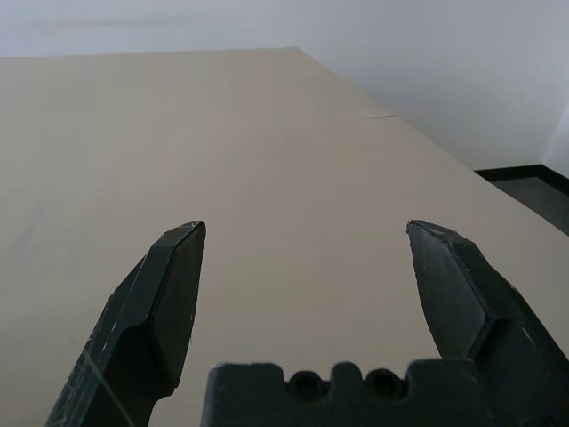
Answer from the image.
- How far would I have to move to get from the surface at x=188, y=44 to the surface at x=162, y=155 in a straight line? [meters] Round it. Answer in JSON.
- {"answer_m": 0.58}
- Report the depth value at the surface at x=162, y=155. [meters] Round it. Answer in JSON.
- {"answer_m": 0.39}
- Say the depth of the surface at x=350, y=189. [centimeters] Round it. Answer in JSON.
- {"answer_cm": 32}
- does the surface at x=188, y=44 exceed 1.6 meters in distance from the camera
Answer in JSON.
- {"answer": false}
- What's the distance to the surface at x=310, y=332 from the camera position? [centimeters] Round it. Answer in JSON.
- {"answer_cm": 19}
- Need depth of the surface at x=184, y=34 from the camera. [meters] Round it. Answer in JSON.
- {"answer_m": 0.83}
